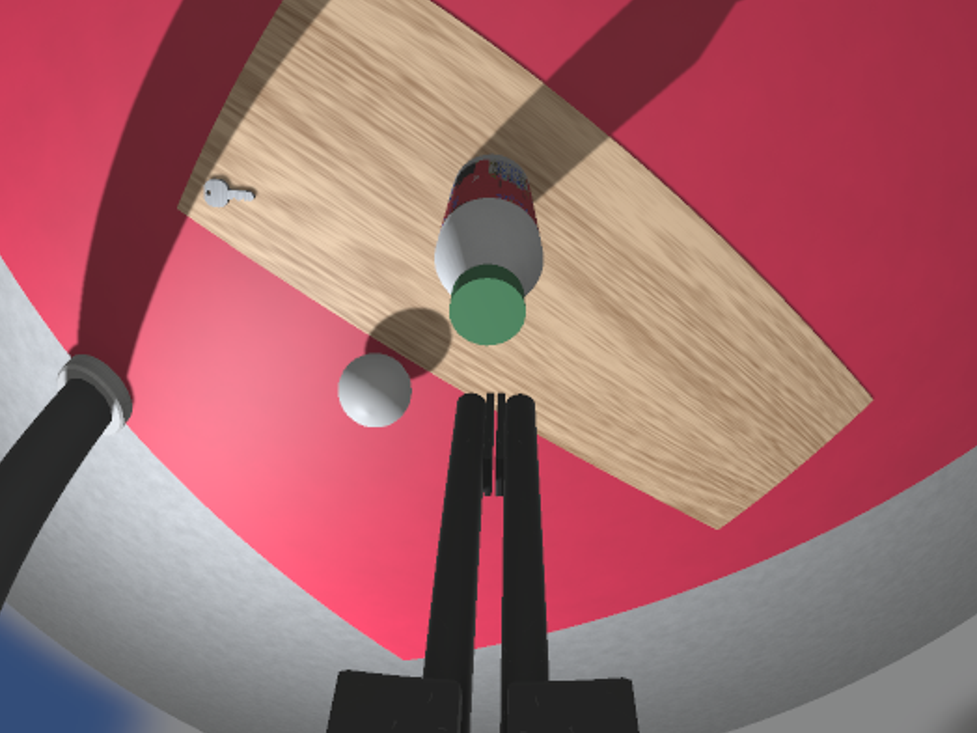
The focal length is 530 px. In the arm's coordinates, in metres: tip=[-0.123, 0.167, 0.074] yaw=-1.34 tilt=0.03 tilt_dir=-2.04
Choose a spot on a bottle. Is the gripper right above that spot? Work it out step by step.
Bottle: at (489, 250)
Going straight down, the gripper lands at: (495, 283)
Error right in the image ≈ -0.002 m
Error up in the image ≈ 0.003 m
Image right, in the arm's axes = (cos(yaw), sin(yaw)) = (cos(-1.34), sin(-1.34)) = (0.229, -0.973)
Image up, in the arm's axes = (-sin(yaw), cos(yaw)) = (0.973, 0.229)
Move = error right * image right + error up * image up = -0.002 * (0.229, -0.973) + 0.003 * (0.973, 0.229) = (0.002, 0.003) m
New position = tip + move = (-0.123, 0.167) + (0.002, 0.003) = (-0.121, 0.170) m
Length of the move = sqrt(0.002^2 + 0.003^2) = 0.004 m
Lined up (within 0.02 m)? 0.004 < 0.02, so yes
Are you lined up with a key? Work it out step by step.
Key: at (222, 193)
Going straight down, the gripper lands at: (495, 283)
Error right in the image ≈ -0.198 m
Error up in the image ≈ -0.006 m, ignoring height (the point only appears above the landing spot because of the viewpoint)
Image right, in the arm's axes = (cos(yaw), sin(yaw)) = (cos(-1.34), sin(-1.34)) = (0.229, -0.973)
Image up, in the arm's axes = (-sin(yaw), cos(yaw)) = (0.973, 0.229)
Move = error right * image right + error up * image up = -0.198 * (0.229, -0.973) + (-0.006) * (0.973, 0.229) = (-0.051, 0.191) m
New position = tip + move = (-0.123, 0.167) + (-0.051, 0.191) = (-0.174, 0.358) m
Length of the move = sqrt((-0.051)^2 + 0.191^2) = 0.198 m
Lined up (within 0.02 m)? 0.198 >= 0.02, so no
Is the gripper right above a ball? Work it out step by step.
Ball: at (375, 390)
Going straight down, the gripper lands at: (495, 283)
Error right in the image ≈ -0.086 m
Error up in the image ≈ -0.141 m
Image right, in the arm's axes = (cos(yaw), sin(yaw)) = (cos(-1.34), sin(-1.34)) = (0.229, -0.973)
Image up, in the arm's axes = (-sin(yaw), cos(yaw)) = (0.973, 0.229)
Move = error right * image right + error up * image up = -0.086 * (0.229, -0.973) + (-0.141) * (0.973, 0.229) = (-0.157, 0.051) m
New position = tip + move = (-0.123, 0.167) + (-0.157, 0.051) = (-0.280, 0.218) m
Length of the move = sqrt((-0.157)^2 + 0.051^2) = 0.165 m
Lined up (within 0.02 m)? 0.165 >= 0.02, so no
